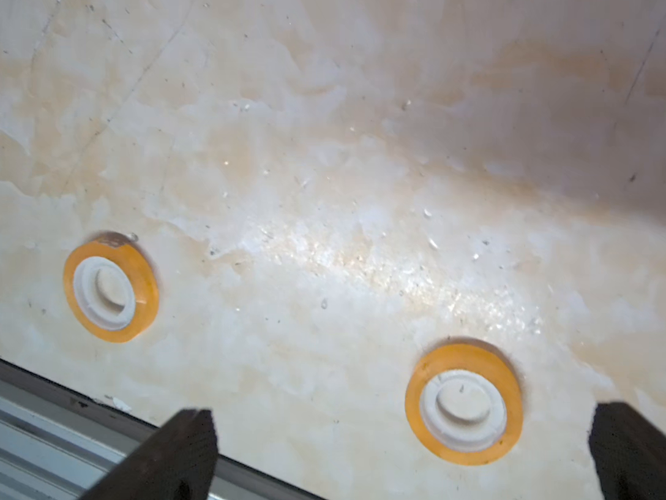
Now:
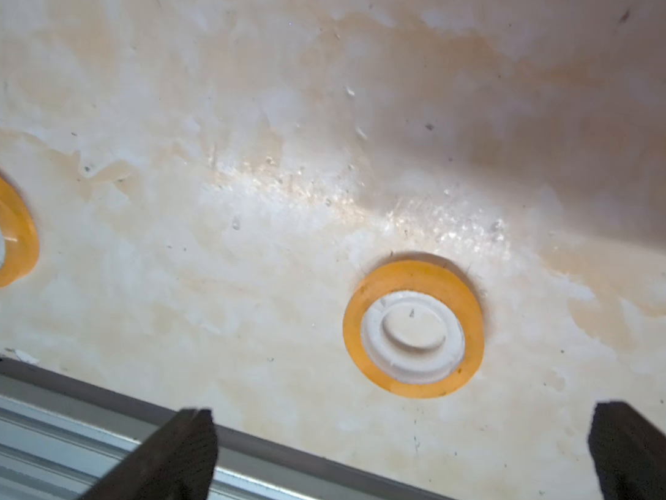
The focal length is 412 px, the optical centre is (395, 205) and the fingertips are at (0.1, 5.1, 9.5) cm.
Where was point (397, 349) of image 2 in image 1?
[447, 420]
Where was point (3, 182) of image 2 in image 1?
[141, 257]
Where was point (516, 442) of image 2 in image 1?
out of view
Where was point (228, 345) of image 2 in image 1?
[301, 406]
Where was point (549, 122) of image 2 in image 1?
[577, 246]
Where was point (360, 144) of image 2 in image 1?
[431, 251]
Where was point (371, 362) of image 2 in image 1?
[425, 429]
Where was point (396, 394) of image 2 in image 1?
[445, 460]
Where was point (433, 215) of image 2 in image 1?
[485, 310]
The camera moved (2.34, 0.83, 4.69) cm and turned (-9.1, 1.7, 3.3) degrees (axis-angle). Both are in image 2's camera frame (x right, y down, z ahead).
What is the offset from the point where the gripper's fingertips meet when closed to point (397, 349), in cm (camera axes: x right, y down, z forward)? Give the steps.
Match in image 1: (447, 420)
Lens distortion: small
Corrected for the turn = (447, 420) rotated by (9.1, -1.7, -3.3) degrees = (441, 339)
Disparity in x = 441 - 397 = 44 px
Pixels from centre = 441 - 395 = 46 px
Depth = (focal length * move right - pixels from centre * move ahead) / disparity = (412 * 2.34 - 46 * 4.69) / 44 = (964.08 - 215.74) / 44 = 748.34 / 44 = 17.0 cm
Right of the camera: about 0.1 cm
Down from the camera: about 5.5 cm
Offset = (right, down, depth) - fingertips = (0.1, 5.5, 17.0) - (0.1, 5.1, 9.5) = (0.0, 0.4, 7.5) cm
If I closed now, would that point be between the fingertips? no
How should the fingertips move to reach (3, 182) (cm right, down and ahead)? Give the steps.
Match in image 1: (141, 257)
Lens distortion: small
Corrected for the turn = (141, 257) rotated by (9.1, -1.7, -3.3) degrees = (128, 207)
Disparity in x = 128 - 3 = 125 px
Pixels from centre = 128 - 395 = -267 px
Depth = (focal length * move right - pixels from centre * move ahead) / disparity = (412 * 2.34 - (-267) * 4.69) / 125 = (964.08 - (-1252.23)) / 125 = 2216.31 / 125 = 17.7 cm
Right of the camera = (x - centre x) * depth / focal length = (3 - 395) * 17.7 / 412 = -16.8 cm
Down from the camera = (y - centre y) * depth / focal length = (182 - 205) * 17.7 / 412 = -1.0 cm
Offset = (right, down, depth) - fingertips = (-16.8, -1.0, 17.7) - (0.1, 5.1, 9.5) = (-16.9, -6.1, 8.2) cm
If I closed now, would that point be between the fingertips? no
